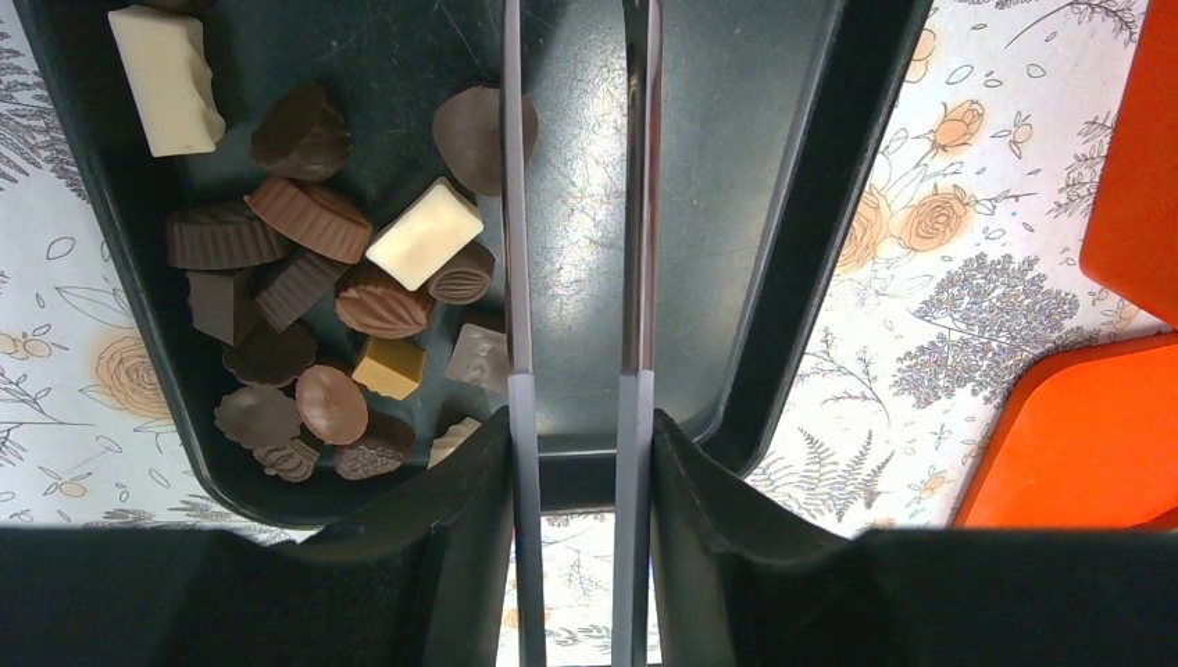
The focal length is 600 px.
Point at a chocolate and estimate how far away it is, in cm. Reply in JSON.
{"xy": [300, 145], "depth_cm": 16.6}
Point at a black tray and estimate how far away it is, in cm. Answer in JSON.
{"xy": [782, 66], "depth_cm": 20.1}
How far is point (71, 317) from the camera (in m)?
0.212
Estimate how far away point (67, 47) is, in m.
0.149
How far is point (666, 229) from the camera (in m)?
0.230
